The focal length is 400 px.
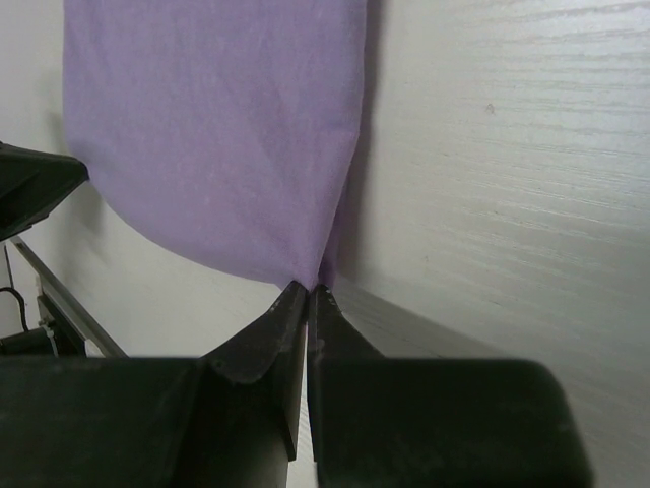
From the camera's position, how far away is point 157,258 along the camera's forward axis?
28.2 centimetres

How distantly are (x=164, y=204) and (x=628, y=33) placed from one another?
23.4 centimetres

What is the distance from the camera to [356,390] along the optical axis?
0.034m

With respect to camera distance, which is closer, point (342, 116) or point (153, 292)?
point (342, 116)

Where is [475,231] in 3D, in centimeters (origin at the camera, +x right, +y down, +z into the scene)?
(4.6, -0.6, 12.1)

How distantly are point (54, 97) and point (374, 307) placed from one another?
15.22 inches

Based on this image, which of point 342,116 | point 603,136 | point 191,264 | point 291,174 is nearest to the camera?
point 603,136

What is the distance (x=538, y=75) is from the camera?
102mm

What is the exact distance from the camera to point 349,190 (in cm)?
15.1

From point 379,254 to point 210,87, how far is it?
116 millimetres

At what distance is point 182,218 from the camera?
0.237 meters

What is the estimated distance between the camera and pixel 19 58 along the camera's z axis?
0.422m

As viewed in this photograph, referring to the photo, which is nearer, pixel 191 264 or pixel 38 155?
pixel 191 264

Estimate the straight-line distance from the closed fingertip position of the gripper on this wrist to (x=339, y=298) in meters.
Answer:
0.021

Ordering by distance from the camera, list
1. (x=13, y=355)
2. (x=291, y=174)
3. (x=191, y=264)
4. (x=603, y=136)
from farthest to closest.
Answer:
(x=13, y=355) > (x=191, y=264) > (x=291, y=174) > (x=603, y=136)

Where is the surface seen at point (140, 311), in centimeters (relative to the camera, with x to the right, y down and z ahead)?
(-15.2, 5.1, 32.6)

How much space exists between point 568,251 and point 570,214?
1.0 centimetres

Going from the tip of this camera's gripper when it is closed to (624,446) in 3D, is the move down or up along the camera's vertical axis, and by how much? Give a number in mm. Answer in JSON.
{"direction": "down", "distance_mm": 36}

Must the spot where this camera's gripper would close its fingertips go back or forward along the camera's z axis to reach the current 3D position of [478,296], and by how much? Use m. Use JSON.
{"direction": "back", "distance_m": 0.025}

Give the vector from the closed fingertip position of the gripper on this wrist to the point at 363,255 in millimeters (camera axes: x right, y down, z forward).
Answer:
(21, -14, 3)

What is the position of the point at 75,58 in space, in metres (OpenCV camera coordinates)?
(-0.192, -0.147, 0.302)

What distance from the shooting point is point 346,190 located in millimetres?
151

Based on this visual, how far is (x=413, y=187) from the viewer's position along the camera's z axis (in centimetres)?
13.2

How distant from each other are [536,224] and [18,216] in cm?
37.6

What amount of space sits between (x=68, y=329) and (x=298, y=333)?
1.621ft

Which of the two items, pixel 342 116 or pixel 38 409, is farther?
pixel 342 116

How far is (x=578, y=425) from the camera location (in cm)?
11.1
